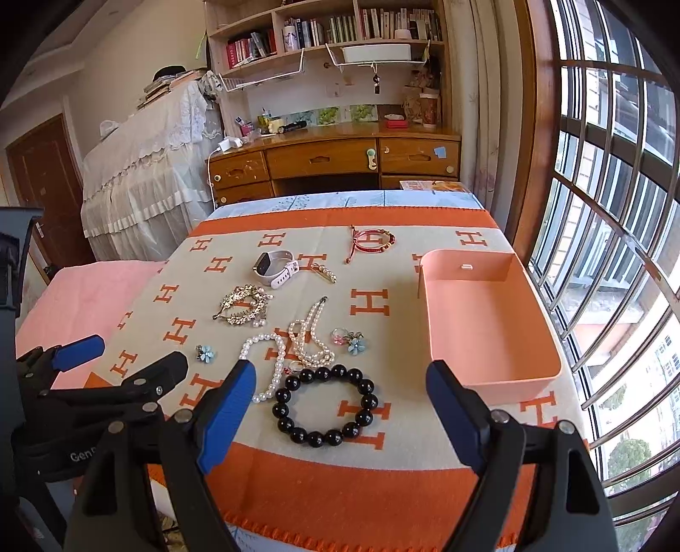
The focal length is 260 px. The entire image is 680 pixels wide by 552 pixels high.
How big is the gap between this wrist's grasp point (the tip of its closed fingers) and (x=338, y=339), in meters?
0.147

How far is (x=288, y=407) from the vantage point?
0.736 ft

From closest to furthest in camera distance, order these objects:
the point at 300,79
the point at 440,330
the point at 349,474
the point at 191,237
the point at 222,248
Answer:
the point at 349,474 → the point at 440,330 → the point at 222,248 → the point at 191,237 → the point at 300,79

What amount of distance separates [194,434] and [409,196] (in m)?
0.568

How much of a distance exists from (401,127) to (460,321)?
103.6 cm

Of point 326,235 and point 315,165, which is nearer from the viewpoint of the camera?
point 326,235

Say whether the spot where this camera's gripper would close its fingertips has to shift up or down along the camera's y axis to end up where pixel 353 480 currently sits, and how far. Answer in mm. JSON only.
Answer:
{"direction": "down", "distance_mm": 113}

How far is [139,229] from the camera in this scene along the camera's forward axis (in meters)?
1.233

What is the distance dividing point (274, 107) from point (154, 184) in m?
0.843

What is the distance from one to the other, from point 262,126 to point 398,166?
2.968ft

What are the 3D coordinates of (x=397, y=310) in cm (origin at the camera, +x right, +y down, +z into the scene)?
(6.6, 2.1, 29.7)

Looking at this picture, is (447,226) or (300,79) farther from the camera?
(300,79)

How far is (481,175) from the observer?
87.0 centimetres

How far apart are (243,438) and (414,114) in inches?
57.43

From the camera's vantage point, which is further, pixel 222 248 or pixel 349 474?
pixel 222 248

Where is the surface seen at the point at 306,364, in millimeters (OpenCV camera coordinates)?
(-35, 74, 258)

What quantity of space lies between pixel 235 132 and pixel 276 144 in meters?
0.490

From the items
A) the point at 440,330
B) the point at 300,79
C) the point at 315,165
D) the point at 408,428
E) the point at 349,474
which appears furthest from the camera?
the point at 300,79

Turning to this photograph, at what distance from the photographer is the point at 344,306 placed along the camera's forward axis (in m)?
0.312

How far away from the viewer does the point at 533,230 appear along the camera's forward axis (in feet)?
2.380

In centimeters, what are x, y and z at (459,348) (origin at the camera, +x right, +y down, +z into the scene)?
(12.2, 5.8, 24.4)

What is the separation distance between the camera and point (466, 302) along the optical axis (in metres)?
0.288

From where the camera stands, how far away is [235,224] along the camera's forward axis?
53.2cm

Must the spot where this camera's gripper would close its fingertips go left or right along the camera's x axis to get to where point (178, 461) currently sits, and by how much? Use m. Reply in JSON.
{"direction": "left", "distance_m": 0.047}

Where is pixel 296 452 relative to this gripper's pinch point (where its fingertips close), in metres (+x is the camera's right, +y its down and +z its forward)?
(-0.039, 0.101, 0.061)

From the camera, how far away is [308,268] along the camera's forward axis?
0.375 meters

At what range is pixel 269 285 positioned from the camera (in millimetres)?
357
